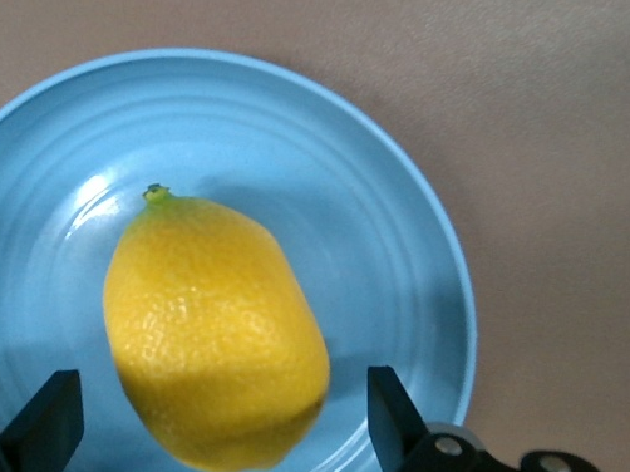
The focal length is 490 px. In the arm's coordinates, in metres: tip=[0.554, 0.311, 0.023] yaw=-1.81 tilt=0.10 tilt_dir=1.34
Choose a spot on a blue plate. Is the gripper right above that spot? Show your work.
Blue plate: at (26, 214)
Spot straight below the gripper: (225, 374)
Offset right in the picture: about -0.075 m
Offset up in the picture: about 0.053 m
Picture right, in the arm's axes = (cos(yaw), sin(yaw)) = (cos(-1.81), sin(-1.81)) = (-0.237, -0.972)
Picture up, in the arm's axes = (-sin(yaw), cos(yaw)) = (0.972, -0.237)
Move = offset right * picture right + offset up * picture up = -0.075 * (-0.237, -0.972) + 0.053 * (0.972, -0.237) = (0.069, 0.060) m
Target = tip + move = (0.554, 0.311) + (0.069, 0.060) = (0.623, 0.371) m
Length of the move = sqrt(0.069^2 + 0.060^2) = 0.091 m
Lined up (within 0.02 m)? 0.091 >= 0.02, so no
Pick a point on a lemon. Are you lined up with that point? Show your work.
Lemon: at (220, 353)
Spot straight below the gripper: (225, 374)
Offset right in the picture: about 0.005 m
Offset up in the picture: about 0.025 m
Picture right, in the arm's axes = (cos(yaw), sin(yaw)) = (cos(-1.81), sin(-1.81)) = (-0.237, -0.972)
Picture up, in the arm's axes = (-sin(yaw), cos(yaw)) = (0.972, -0.237)
Move = offset right * picture right + offset up * picture up = 0.005 * (-0.237, -0.972) + 0.025 * (0.972, -0.237) = (0.023, -0.011) m
Target = tip + move = (0.554, 0.311) + (0.023, -0.011) = (0.577, 0.300) m
Length of the move = sqrt(0.023^2 + (-0.011)^2) = 0.025 m
Lined up (within 0.02 m)? 0.025 >= 0.02, so no
